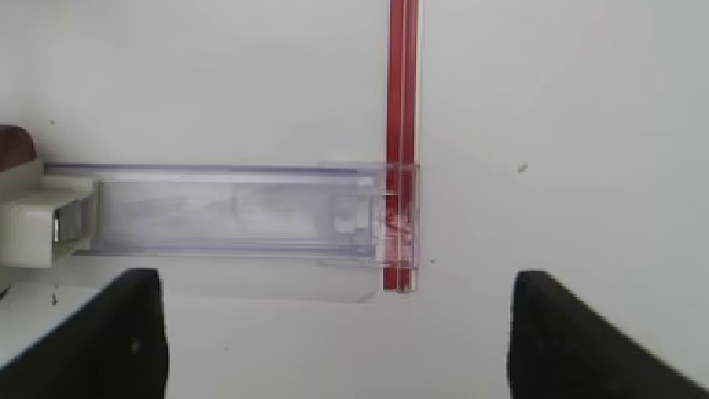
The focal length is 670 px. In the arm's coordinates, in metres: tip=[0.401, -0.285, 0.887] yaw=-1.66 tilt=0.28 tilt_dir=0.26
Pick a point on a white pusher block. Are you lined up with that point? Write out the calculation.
White pusher block: pixel (26, 233)
Going straight down, the gripper lands at: (369, 187)
Gap right in the picture ≈ -0.103 m
Gap up in the picture ≈ -0.007 m
Picture right, in the arm's axes = (cos(yaw), sin(yaw)) = (cos(-1.66), sin(-1.66)) = (-0.089, -0.996)
Picture up, in the arm's axes = (-sin(yaw), cos(yaw)) = (0.996, -0.089)
Move = gap right × picture right + gap up × picture up = -0.103 × (-0.089, -0.996) + (-0.007) × (0.996, -0.089) = (0.002, 0.103) m
Goal = tip + move = (0.401, -0.285) + (0.002, 0.103) = (0.403, -0.182) m
Distance to move = √(0.002² + 0.103²) = 0.103 m
Lined up (within 0.02 m)? 0.103 ≥ 0.02, so no
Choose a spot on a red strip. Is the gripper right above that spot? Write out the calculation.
Red strip: pixel (404, 62)
Going straight down, the gripper lands at: (369, 187)
Gap right in the picture ≈ 0.012 m
Gap up in the picture ≈ 0.046 m
Picture right, in the arm's axes = (cos(yaw), sin(yaw)) = (cos(-1.66), sin(-1.66)) = (-0.089, -0.996)
Picture up, in the arm's axes = (-sin(yaw), cos(yaw)) = (0.996, -0.089)
Move = gap right × picture right + gap up × picture up = 0.012 × (-0.089, -0.996) + 0.046 × (0.996, -0.089) = (0.045, -0.016) m
Goal = tip + move = (0.401, -0.285) + (0.045, -0.016) = (0.446, -0.301) m
Distance to move = √(0.045² + (-0.016)²) = 0.048 m
Lined up (within 0.02 m)? 0.048 ≥ 0.02, so no
